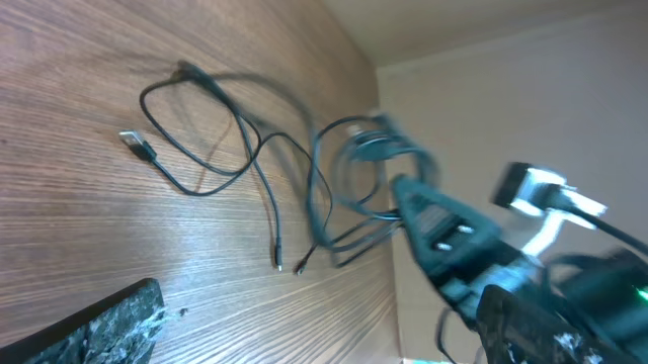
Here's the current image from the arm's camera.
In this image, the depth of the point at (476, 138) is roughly 803mm.
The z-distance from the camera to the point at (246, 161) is 379mm.
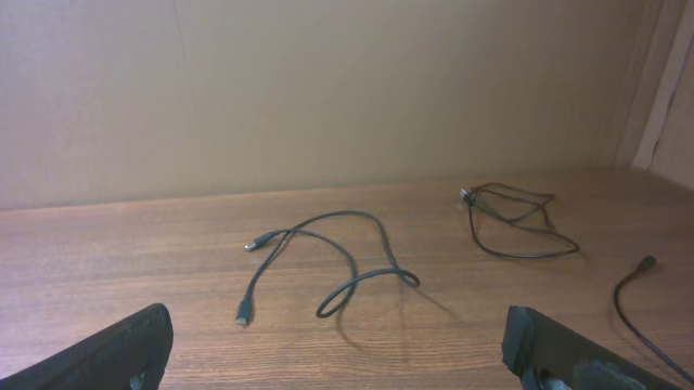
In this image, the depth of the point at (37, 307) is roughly 393mm.
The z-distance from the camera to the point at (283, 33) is 536mm.
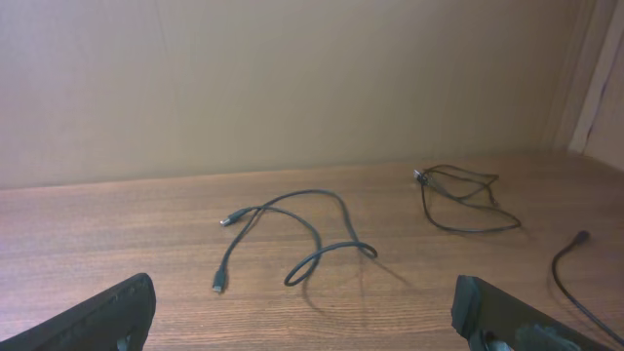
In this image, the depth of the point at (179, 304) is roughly 335mm.
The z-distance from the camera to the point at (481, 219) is 432mm.
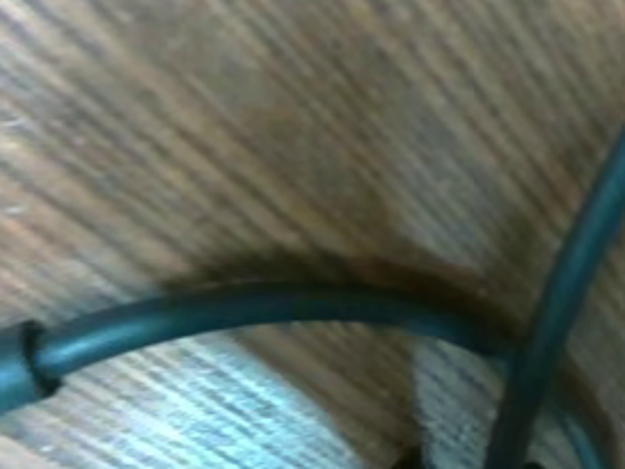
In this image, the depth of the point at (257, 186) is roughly 72mm.
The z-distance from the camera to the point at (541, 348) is 82mm.
